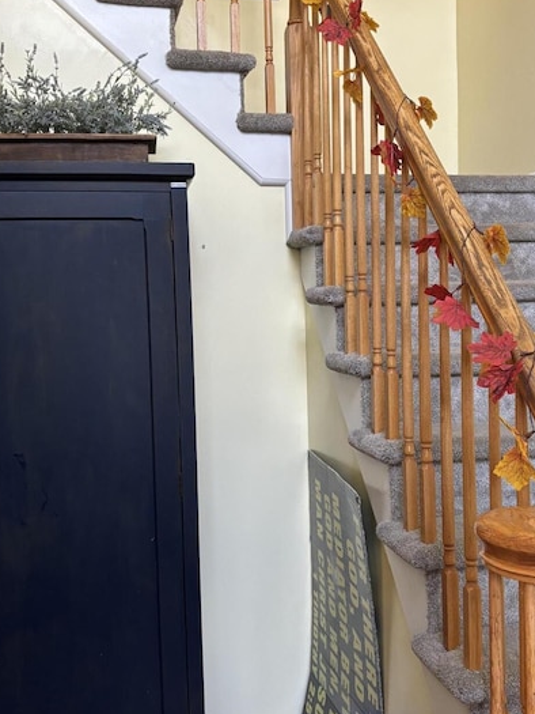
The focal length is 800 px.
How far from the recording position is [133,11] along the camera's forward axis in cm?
244

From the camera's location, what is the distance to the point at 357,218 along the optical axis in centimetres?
203

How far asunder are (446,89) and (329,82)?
6.40 ft

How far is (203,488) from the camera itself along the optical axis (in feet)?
8.51

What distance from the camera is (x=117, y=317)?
6.72 feet

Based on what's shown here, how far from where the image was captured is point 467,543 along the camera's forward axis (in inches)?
58.7

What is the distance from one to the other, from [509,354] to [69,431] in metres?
1.21

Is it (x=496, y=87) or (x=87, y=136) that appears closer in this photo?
(x=87, y=136)

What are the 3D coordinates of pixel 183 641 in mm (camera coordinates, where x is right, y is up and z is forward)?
(-217, -741, 2125)

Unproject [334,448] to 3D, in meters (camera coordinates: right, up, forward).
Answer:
(0.20, -0.28, 2.43)

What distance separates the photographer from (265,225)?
258 centimetres

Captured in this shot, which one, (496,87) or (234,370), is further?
(496,87)

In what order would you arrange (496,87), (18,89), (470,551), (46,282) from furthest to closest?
(496,87)
(18,89)
(46,282)
(470,551)

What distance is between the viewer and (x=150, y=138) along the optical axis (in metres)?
2.12

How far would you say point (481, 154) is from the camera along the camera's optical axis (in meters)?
3.73

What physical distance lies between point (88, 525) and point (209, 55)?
1.42 m

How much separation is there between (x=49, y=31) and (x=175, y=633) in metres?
1.76

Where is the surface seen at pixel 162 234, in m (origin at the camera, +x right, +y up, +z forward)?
(-0.27, 0.31, 2.05)

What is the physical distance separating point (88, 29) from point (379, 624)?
1.91m

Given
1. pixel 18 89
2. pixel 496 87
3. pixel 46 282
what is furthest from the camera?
pixel 496 87

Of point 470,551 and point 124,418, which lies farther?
point 124,418

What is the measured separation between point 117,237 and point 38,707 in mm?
1194

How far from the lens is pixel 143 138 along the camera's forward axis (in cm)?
213
